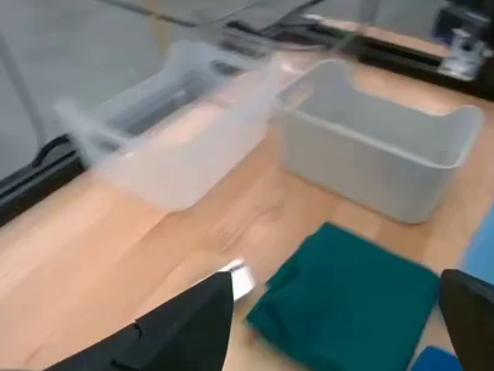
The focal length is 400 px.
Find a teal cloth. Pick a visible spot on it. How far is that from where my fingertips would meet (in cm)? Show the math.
Where the fingertips would meet: at (334, 283), depth ≈ 11.0 cm
Teal cloth: at (341, 309), depth ≈ 30.6 cm
Forward = object depth − fingertip depth = 30.6 − 11.0 = 19.6 cm
Right of the fingertips ≈ 2.4 cm
Down from the fingertips ≈ 5.5 cm
Straight-line distance = √(forward² + right² + down²) = √(19.6² + 2.4² + 5.5²) = 20.5 cm
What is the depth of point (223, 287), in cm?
9.5
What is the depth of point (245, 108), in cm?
41.2
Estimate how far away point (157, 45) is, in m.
2.580
